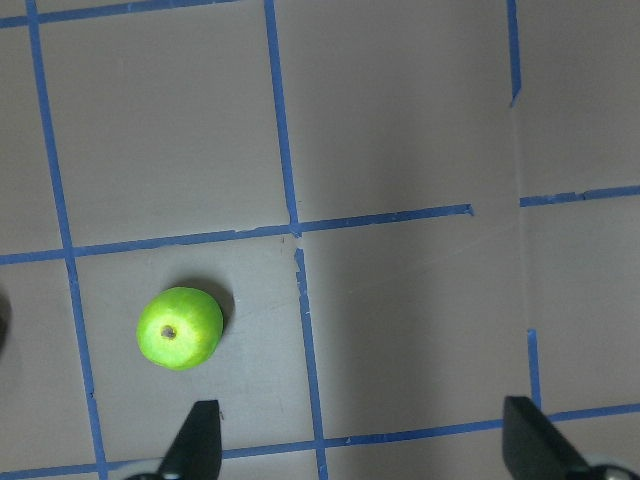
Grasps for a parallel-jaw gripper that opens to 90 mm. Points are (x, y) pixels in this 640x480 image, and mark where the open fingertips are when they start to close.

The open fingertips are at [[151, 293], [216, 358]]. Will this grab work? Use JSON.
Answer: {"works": true}

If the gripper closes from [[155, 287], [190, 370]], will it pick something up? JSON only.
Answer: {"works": true}

